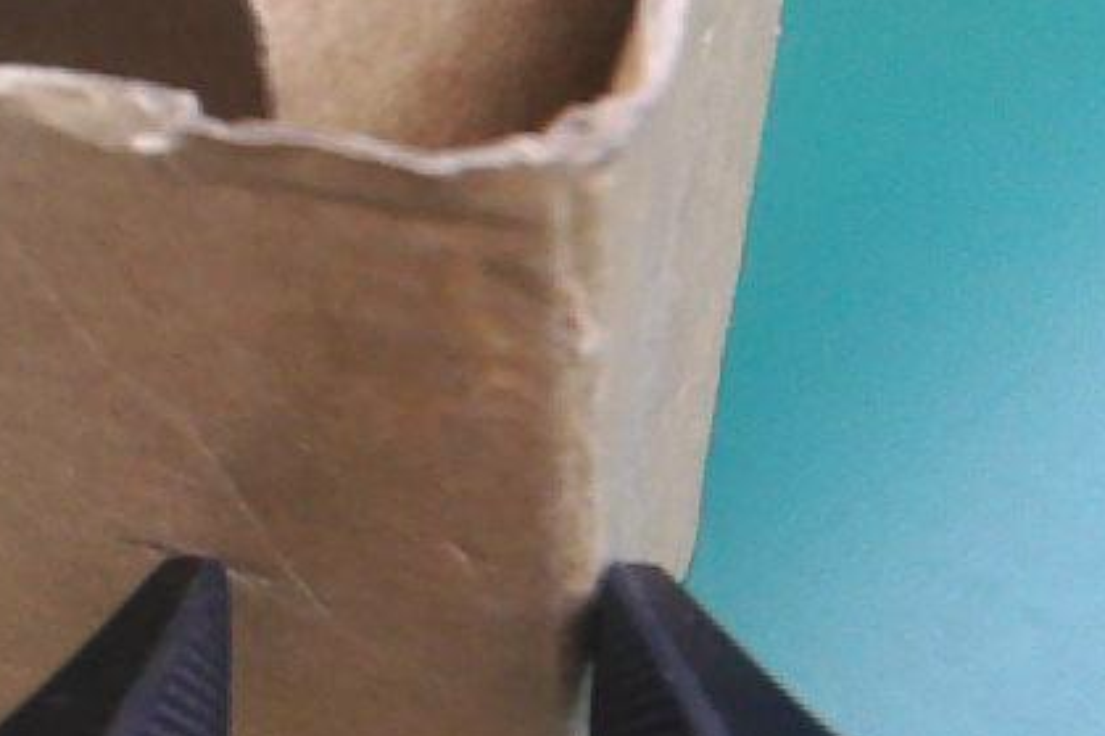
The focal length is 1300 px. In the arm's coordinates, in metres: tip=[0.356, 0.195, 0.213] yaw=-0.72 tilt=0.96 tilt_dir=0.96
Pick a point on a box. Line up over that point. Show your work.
Box: pixel (83, 346)
Spot straight below the gripper: (409, 653)
Error right in the image ≈ -0.024 m
Error up in the image ≈ 0.018 m
Image right, in the arm's axes = (cos(yaw), sin(yaw)) = (cos(-0.72), sin(-0.72)) = (0.752, -0.659)
Image up, in the arm's axes = (-sin(yaw), cos(yaw)) = (0.659, 0.752)
Move = error right × image right + error up × image up = -0.024 × (0.752, -0.659) + 0.018 × (0.659, 0.752) = (-0.006, 0.029) m
Target = tip + move = (0.356, 0.195) + (-0.006, 0.029) = (0.350, 0.224) m
Length of the move = √((-0.006)² + 0.029²) = 0.030 m
Lined up to begin with (within 0.02 m)? 0.030 ≥ 0.02, so no
